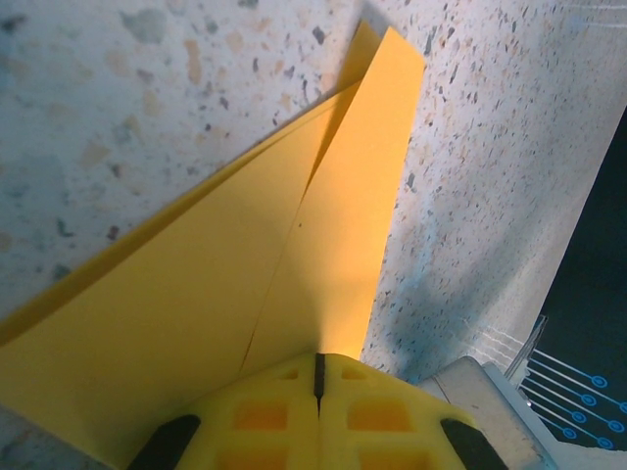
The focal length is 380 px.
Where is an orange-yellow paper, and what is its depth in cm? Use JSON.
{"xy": [158, 323], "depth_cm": 5.5}
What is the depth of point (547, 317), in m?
0.552
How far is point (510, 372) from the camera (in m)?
0.473
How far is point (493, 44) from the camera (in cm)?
10.5
